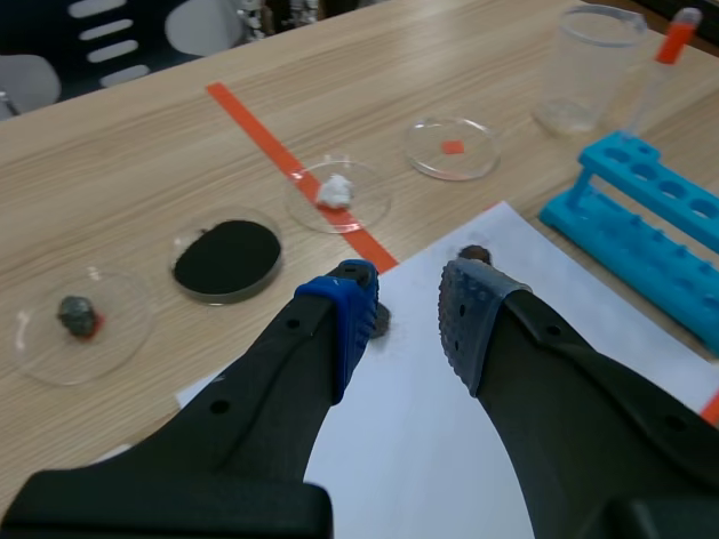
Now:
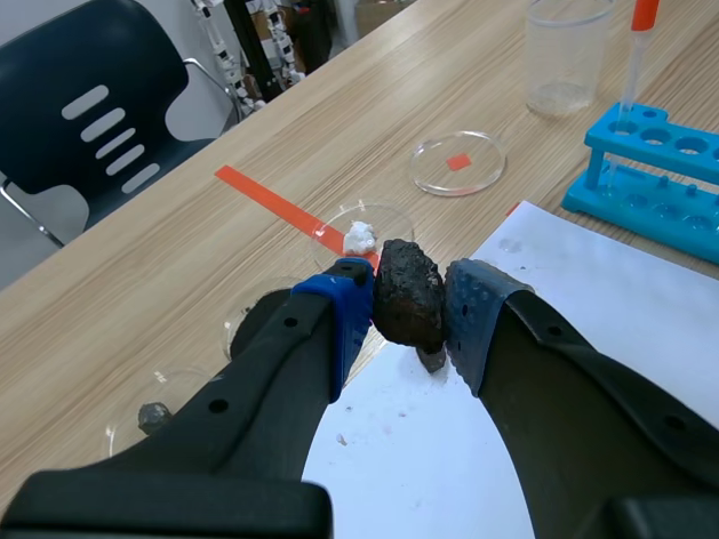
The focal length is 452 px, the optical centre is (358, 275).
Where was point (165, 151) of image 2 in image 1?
[158, 56]
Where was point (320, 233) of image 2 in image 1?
[298, 176]
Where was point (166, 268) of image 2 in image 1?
[128, 168]
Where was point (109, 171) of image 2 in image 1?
[90, 58]
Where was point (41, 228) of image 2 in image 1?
[0, 93]
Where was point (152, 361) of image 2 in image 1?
[88, 256]
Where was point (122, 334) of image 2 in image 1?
[63, 221]
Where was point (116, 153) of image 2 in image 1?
[103, 41]
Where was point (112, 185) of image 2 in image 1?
[90, 75]
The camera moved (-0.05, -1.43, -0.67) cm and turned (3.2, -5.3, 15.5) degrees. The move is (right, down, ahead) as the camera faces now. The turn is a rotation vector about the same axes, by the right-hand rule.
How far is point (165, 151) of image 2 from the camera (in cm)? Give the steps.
Match in image 1: (158, 56)
Lens distortion: small
Without the rotation = (158, 56) rotated by (-3.2, 5.3, -15.5) degrees = (165, 146)
Parallax in y = 146 - 151 = -5 px, too small to triangulate
Estimated depth: about 115.9 cm
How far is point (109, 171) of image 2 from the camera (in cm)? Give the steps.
Match in image 1: (90, 58)
Lens distortion: small
Without the rotation = (90, 58) rotated by (-3.2, 5.3, -15.5) degrees = (107, 166)
Parallax in y = 166 - 171 = -5 px, too small to triangulate
Estimated depth: about 106.9 cm
